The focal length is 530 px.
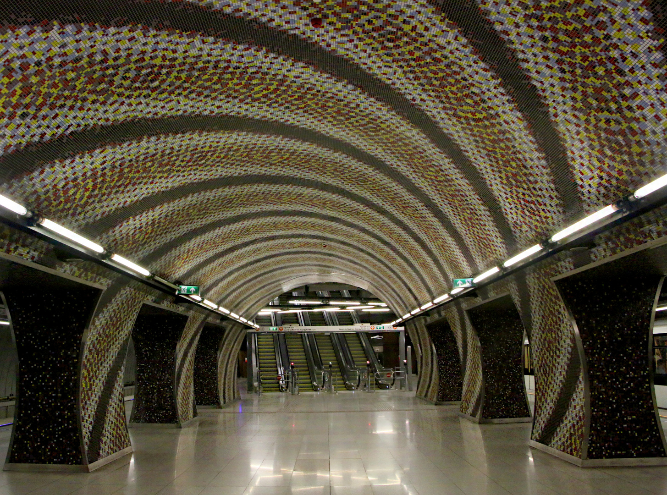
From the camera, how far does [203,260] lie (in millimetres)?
11797

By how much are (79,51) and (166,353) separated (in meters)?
9.93

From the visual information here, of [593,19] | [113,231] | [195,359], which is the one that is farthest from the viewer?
[195,359]

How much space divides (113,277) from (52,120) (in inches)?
145

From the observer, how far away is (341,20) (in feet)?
15.0

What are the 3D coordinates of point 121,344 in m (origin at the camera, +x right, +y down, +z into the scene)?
(-3.78, 1.73, 9.53)

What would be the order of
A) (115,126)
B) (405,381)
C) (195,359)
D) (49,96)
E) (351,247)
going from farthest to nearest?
(405,381) > (195,359) > (351,247) > (115,126) > (49,96)

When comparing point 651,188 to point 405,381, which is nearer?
point 651,188

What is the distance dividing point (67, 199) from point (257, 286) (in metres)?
12.6

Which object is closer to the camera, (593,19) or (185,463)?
(593,19)

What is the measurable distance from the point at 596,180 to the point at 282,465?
18.7 feet

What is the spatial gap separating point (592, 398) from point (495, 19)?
18.3 ft

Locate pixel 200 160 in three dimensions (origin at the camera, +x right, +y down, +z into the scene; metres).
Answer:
(-1.82, -1.19, 7.31)

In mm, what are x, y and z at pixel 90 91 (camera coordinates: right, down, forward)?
(-2252, -1440, 4945)

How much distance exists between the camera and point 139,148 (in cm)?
630

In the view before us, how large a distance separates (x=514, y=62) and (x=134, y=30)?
10.8 feet

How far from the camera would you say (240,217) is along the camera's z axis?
1070cm

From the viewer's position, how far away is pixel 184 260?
10812mm

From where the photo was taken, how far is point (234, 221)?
35.3 ft

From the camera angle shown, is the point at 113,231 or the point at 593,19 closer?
the point at 593,19

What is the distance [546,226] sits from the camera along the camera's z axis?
6.93 m

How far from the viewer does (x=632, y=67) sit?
411 cm

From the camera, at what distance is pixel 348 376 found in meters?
27.5
